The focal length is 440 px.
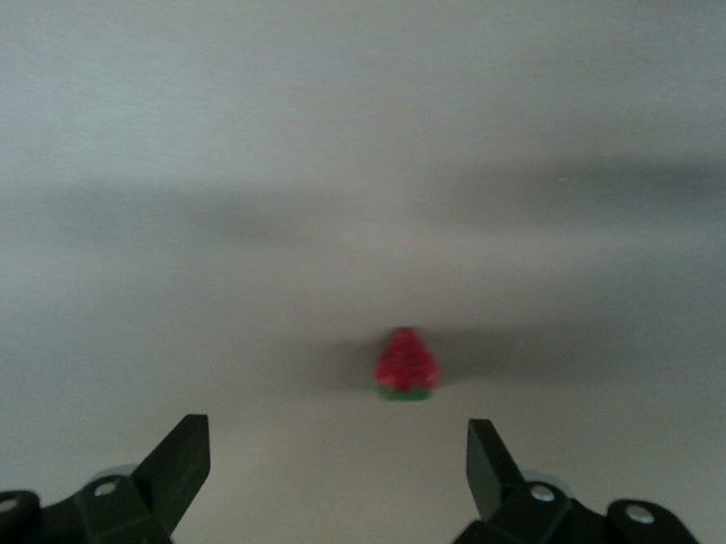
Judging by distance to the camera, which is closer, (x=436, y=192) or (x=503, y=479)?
(x=503, y=479)

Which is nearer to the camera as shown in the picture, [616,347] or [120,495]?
[120,495]

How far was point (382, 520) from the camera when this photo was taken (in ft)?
0.885

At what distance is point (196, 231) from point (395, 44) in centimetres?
13.1

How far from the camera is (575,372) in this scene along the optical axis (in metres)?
0.239

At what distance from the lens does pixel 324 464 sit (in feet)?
0.851

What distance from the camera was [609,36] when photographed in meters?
0.193

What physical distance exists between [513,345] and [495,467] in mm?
126

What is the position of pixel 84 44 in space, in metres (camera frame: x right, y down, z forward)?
(-0.129, -0.107, 0.200)

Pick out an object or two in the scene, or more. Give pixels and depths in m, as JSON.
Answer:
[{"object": "loose strawberry", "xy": [407, 365], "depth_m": 0.227}]

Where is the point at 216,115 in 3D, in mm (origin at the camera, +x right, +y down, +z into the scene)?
(-71, -77, 207)

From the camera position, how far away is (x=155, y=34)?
198 mm

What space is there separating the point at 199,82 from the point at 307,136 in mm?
56

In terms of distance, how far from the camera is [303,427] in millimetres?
253

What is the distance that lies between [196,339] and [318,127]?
0.426 ft

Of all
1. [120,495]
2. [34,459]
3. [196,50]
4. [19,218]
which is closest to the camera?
[120,495]

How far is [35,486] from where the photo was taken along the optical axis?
26.9 cm

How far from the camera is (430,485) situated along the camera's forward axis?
262 mm
